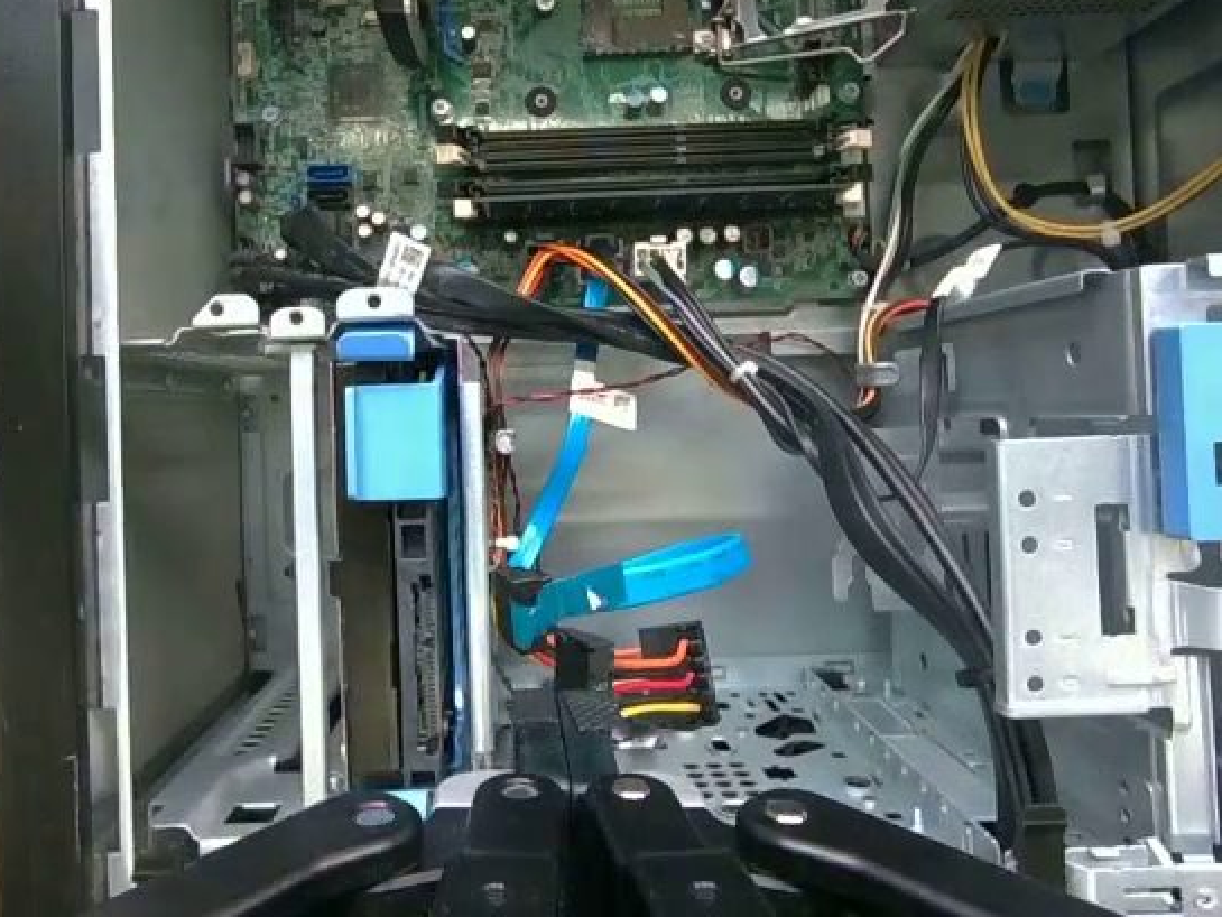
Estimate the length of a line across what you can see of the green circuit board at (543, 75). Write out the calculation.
Actual span: about 24.2 cm
Edges: (234, 75), (864, 75)
Apparent span = 864 - 234 = 630 px
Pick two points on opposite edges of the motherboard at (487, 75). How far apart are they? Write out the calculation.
Actual span: about 24.3 cm
Edges: (234, 75), (866, 75)
Apparent span = 866 - 234 = 632 px
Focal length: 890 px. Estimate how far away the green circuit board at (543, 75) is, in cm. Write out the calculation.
Depth = focal length * actual span / apparent span = 890 * 24.2 / 630 = 34.2 cm
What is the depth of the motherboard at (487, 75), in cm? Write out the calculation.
Depth = focal length * actual span / apparent span = 890 * 24.3 / 632 = 34.2 cm
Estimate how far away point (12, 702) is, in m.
0.184
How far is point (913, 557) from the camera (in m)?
0.232
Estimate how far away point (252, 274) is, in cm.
30.2
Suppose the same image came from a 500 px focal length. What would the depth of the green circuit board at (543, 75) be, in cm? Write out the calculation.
Depth = focal length * actual span / apparent span = 500 * 24.2 / 630 = 19.2 cm
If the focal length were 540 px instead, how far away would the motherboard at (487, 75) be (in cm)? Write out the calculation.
Depth = focal length * actual span / apparent span = 540 * 24.3 / 632 = 20.8 cm
